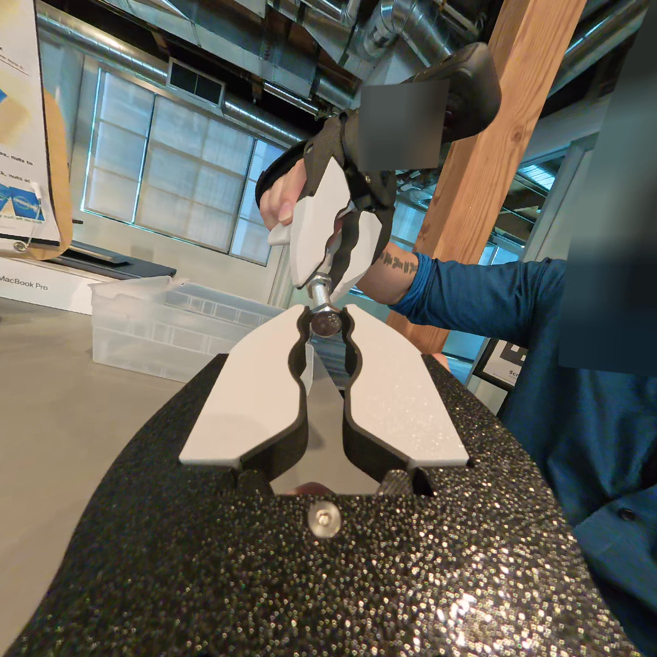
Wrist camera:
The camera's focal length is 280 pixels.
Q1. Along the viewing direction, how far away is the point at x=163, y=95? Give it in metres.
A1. 4.190 metres or so.

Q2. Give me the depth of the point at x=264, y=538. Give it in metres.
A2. It's about 0.046 metres away.

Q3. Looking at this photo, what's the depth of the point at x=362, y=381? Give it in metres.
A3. 0.083 metres.

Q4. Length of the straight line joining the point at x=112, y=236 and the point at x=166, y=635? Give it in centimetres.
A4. Approximately 587.7 centimetres.

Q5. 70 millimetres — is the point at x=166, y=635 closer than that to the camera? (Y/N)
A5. Y

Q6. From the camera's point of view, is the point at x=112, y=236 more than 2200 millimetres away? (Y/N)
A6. Y

